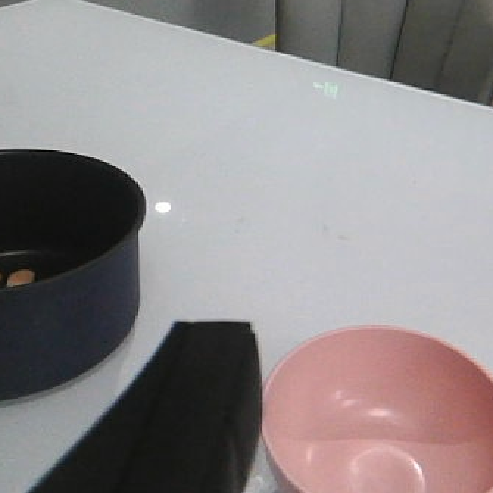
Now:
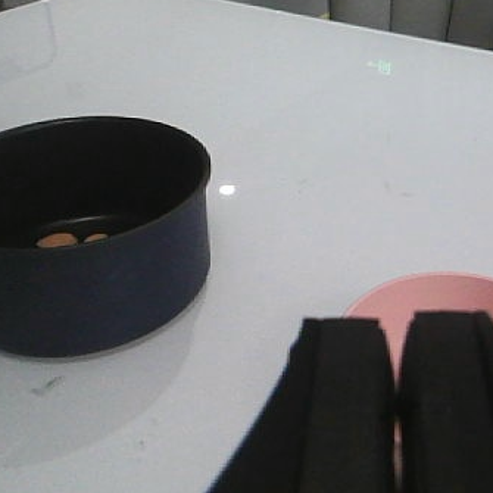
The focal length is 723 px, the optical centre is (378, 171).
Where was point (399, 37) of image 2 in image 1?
[344, 73]
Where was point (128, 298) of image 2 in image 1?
[52, 344]
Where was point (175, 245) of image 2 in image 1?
[104, 290]
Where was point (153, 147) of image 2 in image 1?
[87, 183]
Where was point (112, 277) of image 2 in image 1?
[36, 323]
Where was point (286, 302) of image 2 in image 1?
hidden
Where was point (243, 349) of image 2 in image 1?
hidden
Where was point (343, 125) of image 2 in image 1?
[284, 162]
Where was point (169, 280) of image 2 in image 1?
[96, 325]
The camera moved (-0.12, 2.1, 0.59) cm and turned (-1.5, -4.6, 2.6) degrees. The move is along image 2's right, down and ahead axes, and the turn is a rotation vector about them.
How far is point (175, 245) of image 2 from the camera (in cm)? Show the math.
In image 1: (104, 290)
Lens distortion: small
Corrected for the turn = (104, 290) rotated by (1.5, 4.6, -2.6) degrees = (175, 278)
Parallax in y = 278 - 245 = 33 px
Pixels from centre = 278 - 171 = 107 px
Depth = (focal length * move down - pixels from centre * move ahead) / parallax = (723 * 2.1 - 107 * 0.59) / 33 = (1518.3 - 63.13) / 33 = 1455.17 / 33 = 44.1 cm
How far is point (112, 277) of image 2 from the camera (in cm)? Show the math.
In image 1: (36, 323)
Lens distortion: small
Corrected for the turn = (36, 323) rotated by (1.5, 4.6, -2.6) degrees = (113, 312)
Parallax in y = 312 - 277 = 35 px
Pixels from centre = 312 - 171 = 141 px
Depth = (focal length * move down - pixels from centre * move ahead) / parallax = (723 * 2.1 - 141 * 0.59) / 35 = (1518.3 - 83.19) / 35 = 1435.11 / 35 = 41.0 cm
